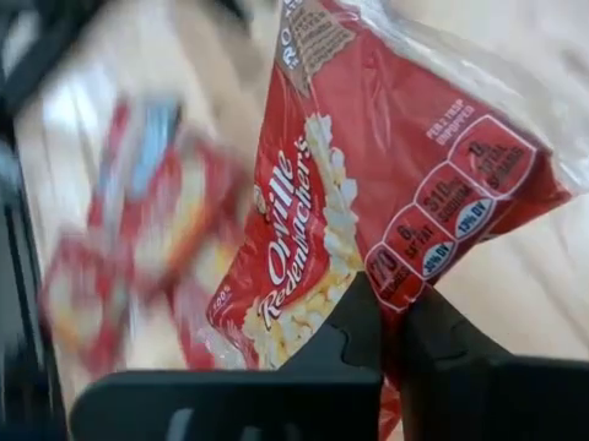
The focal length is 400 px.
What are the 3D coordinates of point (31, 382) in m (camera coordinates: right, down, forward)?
(-0.292, 0.182, 0.469)

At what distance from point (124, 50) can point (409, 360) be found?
575 millimetres

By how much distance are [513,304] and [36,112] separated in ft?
2.26

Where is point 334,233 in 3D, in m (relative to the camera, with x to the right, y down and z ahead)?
(0.012, 0.004, 0.111)

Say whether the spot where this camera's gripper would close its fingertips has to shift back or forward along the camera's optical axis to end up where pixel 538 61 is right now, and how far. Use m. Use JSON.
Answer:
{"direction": "forward", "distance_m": 0.145}

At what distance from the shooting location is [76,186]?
1.740 ft

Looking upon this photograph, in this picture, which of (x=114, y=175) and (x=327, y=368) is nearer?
(x=327, y=368)

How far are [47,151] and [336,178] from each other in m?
0.61

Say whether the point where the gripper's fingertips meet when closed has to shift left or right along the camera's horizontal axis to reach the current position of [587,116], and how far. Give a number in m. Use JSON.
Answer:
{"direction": "right", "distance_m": 0.162}

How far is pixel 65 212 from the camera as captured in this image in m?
0.53

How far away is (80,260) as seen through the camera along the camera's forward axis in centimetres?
47.4

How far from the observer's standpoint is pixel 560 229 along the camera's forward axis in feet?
0.74

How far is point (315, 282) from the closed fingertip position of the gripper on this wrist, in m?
0.02

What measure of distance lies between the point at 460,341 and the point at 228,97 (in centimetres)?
38.9

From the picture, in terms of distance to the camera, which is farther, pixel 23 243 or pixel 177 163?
pixel 23 243

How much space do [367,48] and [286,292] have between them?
82mm

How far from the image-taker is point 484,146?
7.1 cm

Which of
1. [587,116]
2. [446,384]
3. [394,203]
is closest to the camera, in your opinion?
[446,384]

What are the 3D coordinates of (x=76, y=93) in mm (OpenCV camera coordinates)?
(-299, -176, 577)

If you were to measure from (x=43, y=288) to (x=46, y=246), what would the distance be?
6.1 centimetres

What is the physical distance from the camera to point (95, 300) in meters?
0.44

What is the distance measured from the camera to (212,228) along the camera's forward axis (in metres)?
0.36

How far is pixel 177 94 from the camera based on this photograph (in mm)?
457

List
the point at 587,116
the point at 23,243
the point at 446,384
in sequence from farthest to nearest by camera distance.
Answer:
the point at 23,243
the point at 587,116
the point at 446,384

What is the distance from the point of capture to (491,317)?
9.41 inches

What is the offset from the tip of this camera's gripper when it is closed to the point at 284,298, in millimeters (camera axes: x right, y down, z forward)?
(-25, 8, 32)

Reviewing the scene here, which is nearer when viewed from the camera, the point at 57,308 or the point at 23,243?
the point at 57,308
